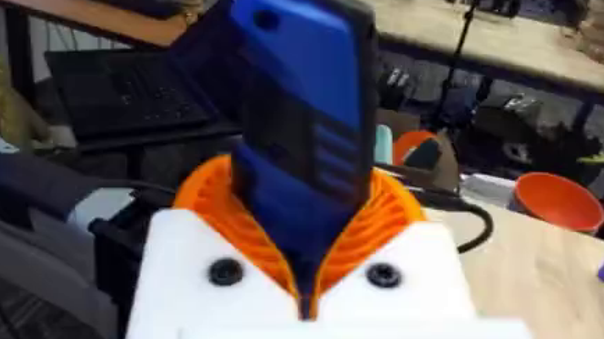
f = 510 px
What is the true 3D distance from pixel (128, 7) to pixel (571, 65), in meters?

1.53 m

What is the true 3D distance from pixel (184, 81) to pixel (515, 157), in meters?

1.53 m

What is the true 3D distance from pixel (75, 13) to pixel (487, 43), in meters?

1.43 m

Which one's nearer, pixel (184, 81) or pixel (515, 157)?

Pixel (184, 81)

